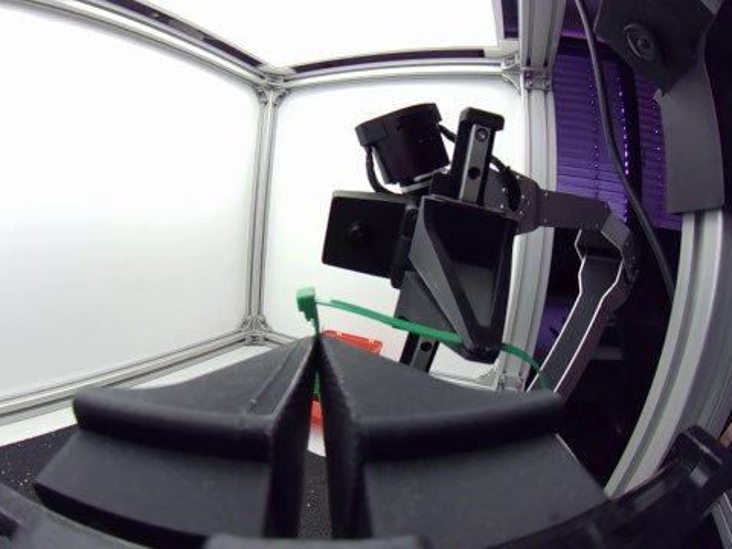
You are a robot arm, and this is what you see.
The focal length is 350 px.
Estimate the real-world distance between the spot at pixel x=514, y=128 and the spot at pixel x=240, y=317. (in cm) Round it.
90 centimeters
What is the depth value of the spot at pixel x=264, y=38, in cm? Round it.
65 centimeters
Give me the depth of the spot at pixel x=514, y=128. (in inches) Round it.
27 inches
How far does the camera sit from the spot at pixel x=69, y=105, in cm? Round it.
40 centimeters
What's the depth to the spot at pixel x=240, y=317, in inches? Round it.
38 inches
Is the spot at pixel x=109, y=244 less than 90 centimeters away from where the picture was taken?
yes
